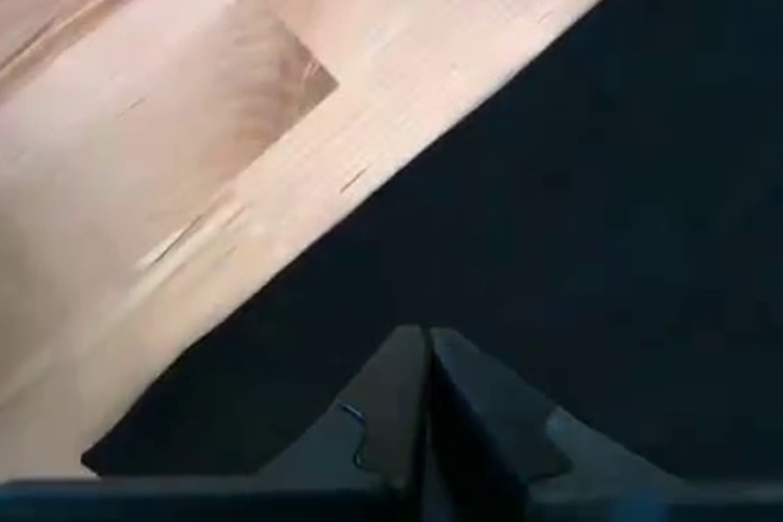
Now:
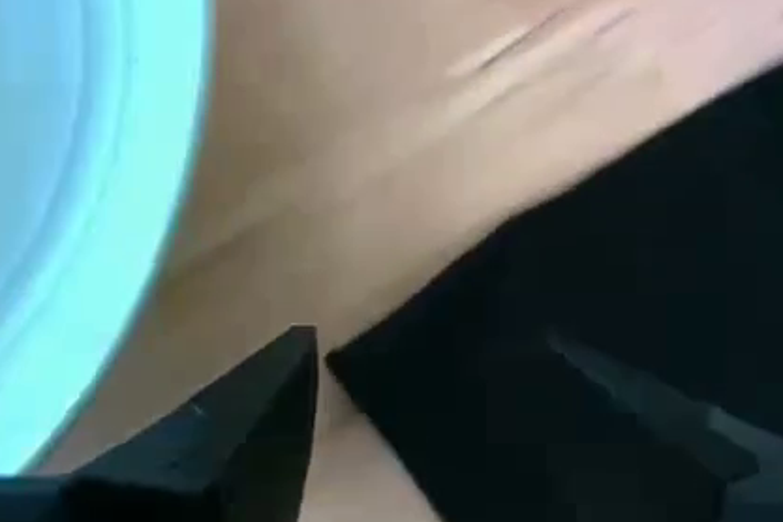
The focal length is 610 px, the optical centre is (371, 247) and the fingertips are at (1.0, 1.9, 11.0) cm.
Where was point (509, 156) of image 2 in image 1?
[181, 309]
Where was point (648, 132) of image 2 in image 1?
[269, 276]
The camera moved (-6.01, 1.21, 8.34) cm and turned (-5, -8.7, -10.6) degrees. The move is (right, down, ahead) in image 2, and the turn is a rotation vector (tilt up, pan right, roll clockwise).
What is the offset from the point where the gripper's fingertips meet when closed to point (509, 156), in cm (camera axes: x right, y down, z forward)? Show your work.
Match in image 1: (181, 309)
Lens distortion: small
Corrected for the turn = (181, 309) rotated by (5, 8.7, 10.6) degrees = (276, 228)
Parallax in x = 276 - 509 = -233 px
Pixels from centre = 276 - 371 = -95 px
Depth = (focal length × move right - pixels from centre × move ahead) / parallax = (610 × (-6.01) - (-95) × 8.34) / (-233) = (-3666.1 - (-792.3)) / (-233) = -2873.8 / (-233) = 12.3 cm
Right of the camera = (x - centre x) × depth / focal length = (509 - 371) × 12.3 / 610 = 2.8 cm
Down from the camera = (y - centre y) × depth / focal length = (156 - 247) × 12.3 / 610 = -1.8 cm
From the fingertips = (right, down, depth) - fingertips = (2.8, -1.8, 12.3) - (1.0, 1.9, 11.0) = (1.8, -3.7, 1.3) cm
If I closed now, would that point be between the fingertips? no
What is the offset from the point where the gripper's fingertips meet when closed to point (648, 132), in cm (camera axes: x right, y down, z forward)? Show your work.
Match in image 1: (269, 276)
Lens distortion: small
Corrected for the turn = (269, 276) rotated by (5, 8.7, 10.6) degrees = (363, 212)
Parallax in x = 363 - 648 = -285 px
Pixels from centre = 363 - 371 = -8 px
Depth = (focal length × move right - pixels from centre × move ahead) / parallax = (610 × (-6.01) - (-8) × 8.34) / (-285) = (-3666.1 - (-66.72)) / (-285) = -3599.38 / (-285) = 12.6 cm
Right of the camera = (x - centre x) × depth / focal length = (648 - 371) × 12.6 / 610 = 5.7 cm
Down from the camera = (y - centre y) × depth / focal length = (132 - 247) × 12.6 / 610 = -2.4 cm
From the fingertips = (right, down, depth) - fingertips = (5.7, -2.4, 12.6) - (1.0, 1.9, 11.0) = (4.7, -4.3, 1.6) cm
If I closed now, would that point be between the fingertips? no
